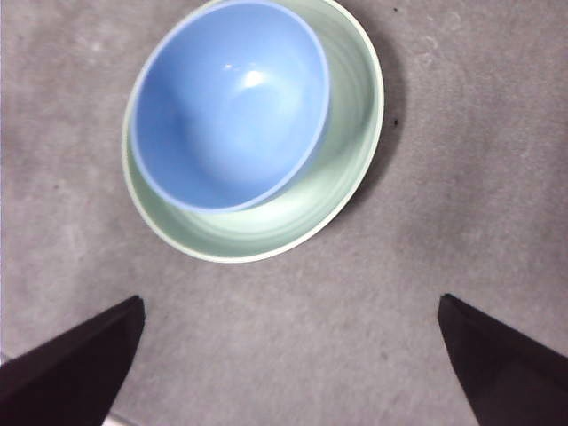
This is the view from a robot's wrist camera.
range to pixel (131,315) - 11.4cm
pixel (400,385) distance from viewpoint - 24.1cm
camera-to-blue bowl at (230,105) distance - 31.1cm
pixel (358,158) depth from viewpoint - 26.3cm
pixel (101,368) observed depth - 10.0cm
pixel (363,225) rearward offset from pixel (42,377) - 18.4cm
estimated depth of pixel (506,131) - 24.3cm
